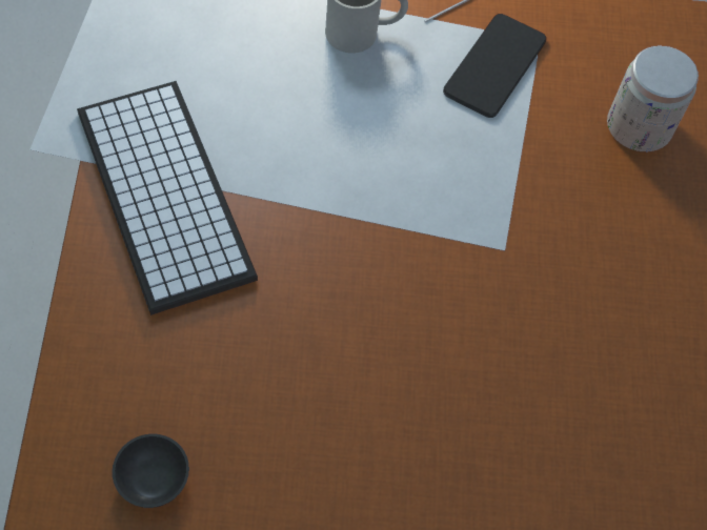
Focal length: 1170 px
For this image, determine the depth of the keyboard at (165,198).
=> 1.39 m
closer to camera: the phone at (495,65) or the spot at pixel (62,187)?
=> the phone at (495,65)
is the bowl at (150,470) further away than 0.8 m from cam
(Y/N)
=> Y
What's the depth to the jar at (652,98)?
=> 1.39 m
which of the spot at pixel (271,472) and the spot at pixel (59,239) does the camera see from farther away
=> the spot at pixel (59,239)
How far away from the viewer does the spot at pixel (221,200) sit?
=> 1.39 m
